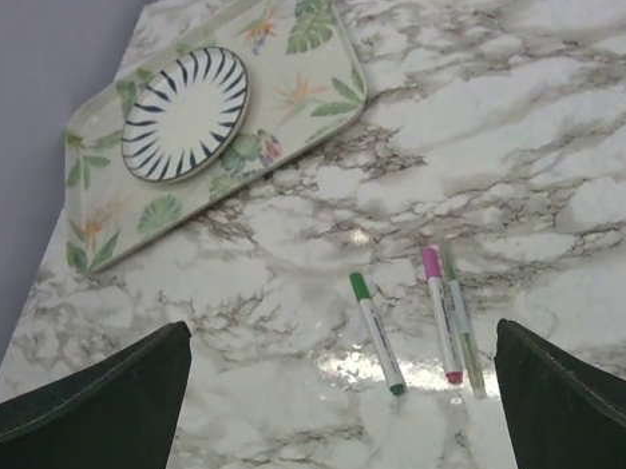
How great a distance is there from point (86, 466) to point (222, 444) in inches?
17.39

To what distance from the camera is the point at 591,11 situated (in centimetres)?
49.8

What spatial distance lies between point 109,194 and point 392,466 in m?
0.53

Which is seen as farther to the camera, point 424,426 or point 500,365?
point 424,426

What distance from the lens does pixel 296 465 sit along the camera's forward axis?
0.46 m

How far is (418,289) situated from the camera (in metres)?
0.47

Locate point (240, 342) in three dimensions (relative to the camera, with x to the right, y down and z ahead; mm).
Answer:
(-74, 111, 543)

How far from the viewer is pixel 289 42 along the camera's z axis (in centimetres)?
68.9

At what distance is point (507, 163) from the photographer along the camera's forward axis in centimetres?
47.6

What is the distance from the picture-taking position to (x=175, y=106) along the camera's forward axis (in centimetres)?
72.9

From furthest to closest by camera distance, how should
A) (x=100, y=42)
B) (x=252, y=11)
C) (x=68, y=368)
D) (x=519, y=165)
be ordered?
1. (x=100, y=42)
2. (x=252, y=11)
3. (x=68, y=368)
4. (x=519, y=165)

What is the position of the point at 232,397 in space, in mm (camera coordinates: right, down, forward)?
(-80, 162, 520)

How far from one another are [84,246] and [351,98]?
40.4 centimetres

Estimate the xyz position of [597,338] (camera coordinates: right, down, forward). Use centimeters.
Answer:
(21.7, 7.9, 37.8)

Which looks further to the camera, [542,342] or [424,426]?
[424,426]

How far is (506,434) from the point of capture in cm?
38.3

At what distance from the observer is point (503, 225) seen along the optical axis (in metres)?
0.45

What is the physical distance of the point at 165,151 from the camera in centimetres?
70.1

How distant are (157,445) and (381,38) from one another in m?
0.58

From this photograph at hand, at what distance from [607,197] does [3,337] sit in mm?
772

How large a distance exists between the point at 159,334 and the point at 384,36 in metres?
0.56

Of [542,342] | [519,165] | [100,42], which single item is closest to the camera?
[542,342]

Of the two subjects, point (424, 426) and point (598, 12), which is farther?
point (598, 12)
